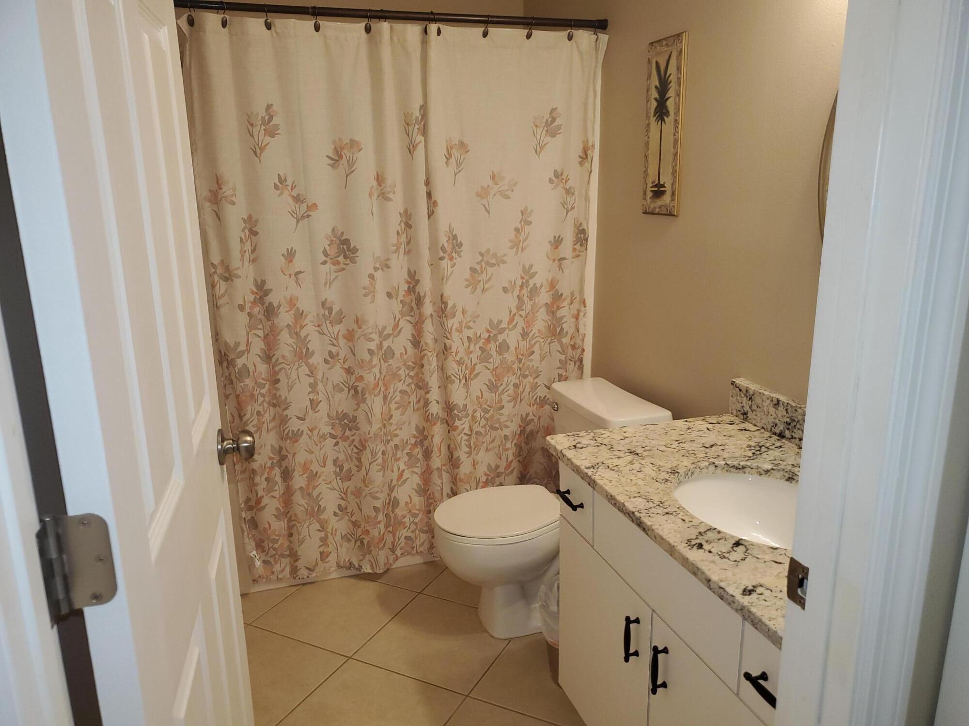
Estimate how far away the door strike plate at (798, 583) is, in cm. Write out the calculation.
Edge pixels: (792, 556), (804, 609)
True size ≈ 6.6 cm
Size in pixels = √((804 - 792)² + (609 - 556)²) = 54 px
Focal length ≈ 730 px
Distance = focal length · true size / size in pixels = 730 · 6.6 / 54 = 89.2 cm
